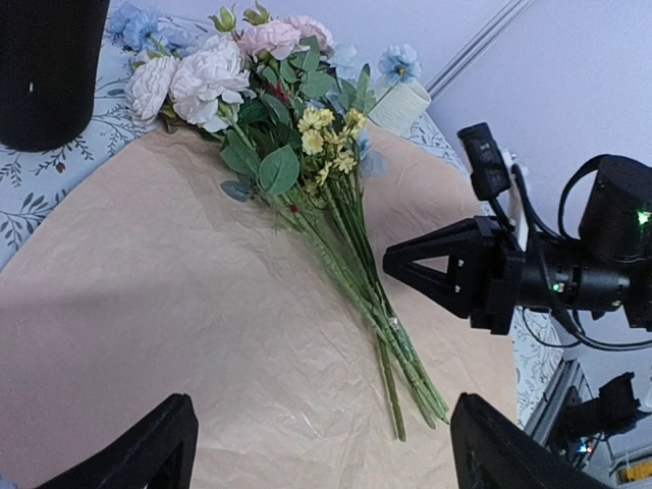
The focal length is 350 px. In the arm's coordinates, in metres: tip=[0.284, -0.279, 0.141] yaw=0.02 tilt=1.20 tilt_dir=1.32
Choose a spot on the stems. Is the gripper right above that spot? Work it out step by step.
Stems: at (381, 306)
Going straight down, the gripper lands at: (201, 438)
Offset right in the image ~ 0.138 m
Offset up in the image ~ 0.126 m
Image right, in the arm's axes = (cos(yaw), sin(yaw)) = (cos(0.02), sin(0.02)) = (1.000, 0.020)
Image up, in the arm's axes = (-sin(yaw), cos(yaw)) = (-0.020, 1.000)
Move = offset right * image right + offset up * image up = 0.138 * (1.000, 0.020) + 0.126 * (-0.020, 1.000) = (0.135, 0.129) m
Target = tip + move = (0.284, -0.279) + (0.135, 0.129) = (0.419, -0.150) m
Distance to move = sqrt(0.135**2 + 0.129**2) = 0.187 m
Lined up (within 0.02 m)? 0.187 >= 0.02, so no
